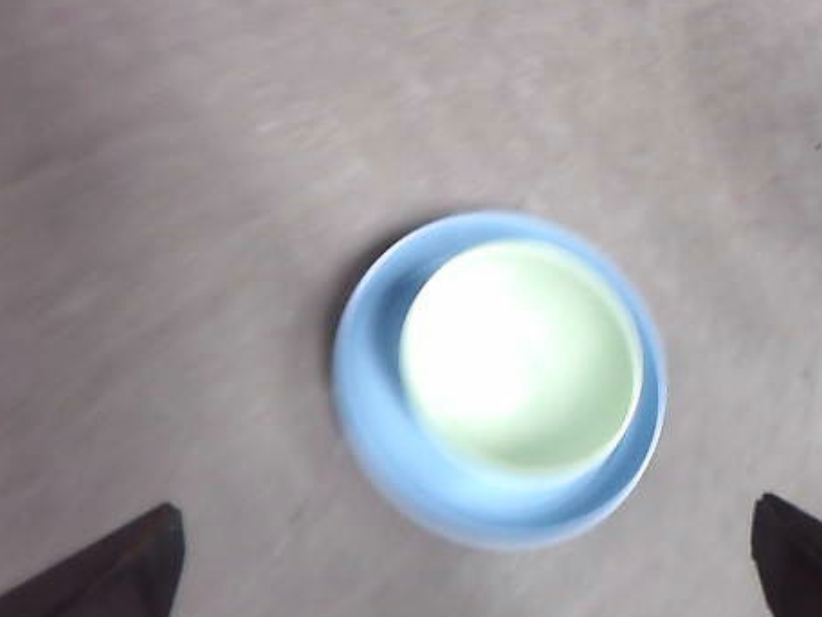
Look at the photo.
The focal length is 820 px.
How far do I need to slide sideways to line up with the blue plate at (480, 509)? (in centimetres)
0.4 right
By how much, and which way, is the green bowl at (520, 352) off to the side of the gripper? (in centimetres)
2.9 right
tcp to the blue plate at (480, 509) along the approach axis, how far
(in centimetres)
29.4
How far is the green bowl at (520, 352) in front of your fingers, counting only the direction they point? (in centimetres)
36.3
